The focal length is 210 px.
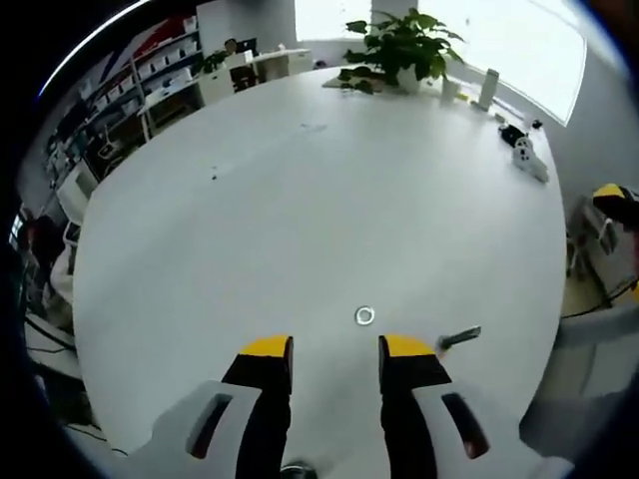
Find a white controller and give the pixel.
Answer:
(527,160)

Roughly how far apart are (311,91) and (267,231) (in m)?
0.595

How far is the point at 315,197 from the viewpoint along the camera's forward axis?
0.949 feet

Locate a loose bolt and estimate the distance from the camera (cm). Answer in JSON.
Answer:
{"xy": [458, 338], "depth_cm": 14.6}

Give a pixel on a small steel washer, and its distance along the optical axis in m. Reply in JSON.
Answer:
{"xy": [364, 316], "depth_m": 0.201}

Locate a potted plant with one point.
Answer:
(399, 45)

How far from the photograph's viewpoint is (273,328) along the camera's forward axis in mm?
195

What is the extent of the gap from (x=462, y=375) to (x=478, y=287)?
0.107 meters

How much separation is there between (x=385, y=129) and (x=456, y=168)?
0.175 meters

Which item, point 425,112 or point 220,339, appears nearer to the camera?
point 220,339

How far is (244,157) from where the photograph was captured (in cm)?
35.7

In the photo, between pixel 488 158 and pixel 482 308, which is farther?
pixel 488 158

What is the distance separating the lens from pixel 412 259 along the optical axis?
9.21 inches

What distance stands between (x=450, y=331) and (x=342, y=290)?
12.7 centimetres

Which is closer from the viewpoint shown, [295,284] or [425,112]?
[295,284]

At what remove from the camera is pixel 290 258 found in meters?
0.238

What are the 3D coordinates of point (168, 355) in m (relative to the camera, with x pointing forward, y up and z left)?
(0.167, -0.133, 0.195)

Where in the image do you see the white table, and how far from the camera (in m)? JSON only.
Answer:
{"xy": [300, 200], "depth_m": 0.287}

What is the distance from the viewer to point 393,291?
21.4 cm

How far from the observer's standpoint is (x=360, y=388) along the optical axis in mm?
162

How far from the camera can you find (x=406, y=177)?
0.313 metres

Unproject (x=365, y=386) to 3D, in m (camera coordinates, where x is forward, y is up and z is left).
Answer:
(0.163, -0.133, -0.031)
